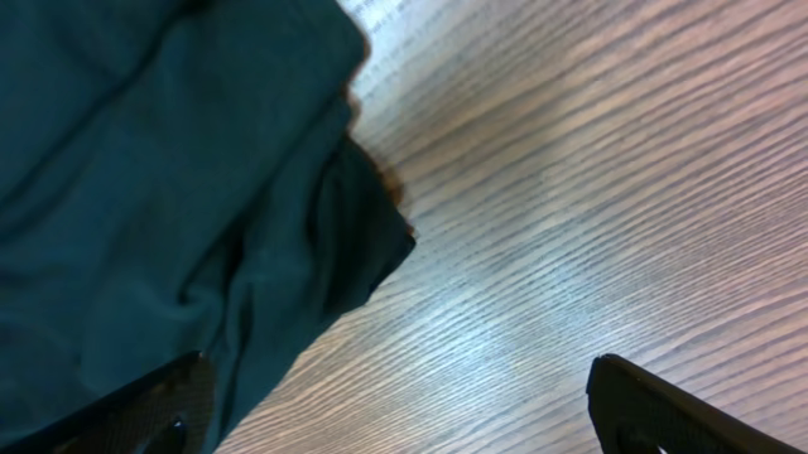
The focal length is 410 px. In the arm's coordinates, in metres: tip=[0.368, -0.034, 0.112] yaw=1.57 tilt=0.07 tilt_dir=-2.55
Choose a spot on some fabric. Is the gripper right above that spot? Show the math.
Fabric: at (203, 226)
Spot straight below the gripper: (410, 209)
Offset right in the picture ≈ -0.091 m
Offset up in the picture ≈ 0.000 m
Picture right, in the arm's axes = (cos(yaw), sin(yaw)) = (cos(1.57), sin(1.57)) = (0.001, 1.000)
Picture up, in the arm's axes = (-sin(yaw), cos(yaw)) = (-1.000, 0.001)
Move = offset right · picture right + offset up · picture up = -0.091 · (0.001, 1.000) + 0.000 · (-1.000, 0.001) = (0.000, -0.091) m
New position = tip + move = (0.368, -0.034) + (0.000, -0.091) = (0.368, -0.125) m
Distance to move = √(0.000² + (-0.091)²) = 0.091 m
Lined up (within 0.02 m)? 0.091 ≥ 0.02, so no
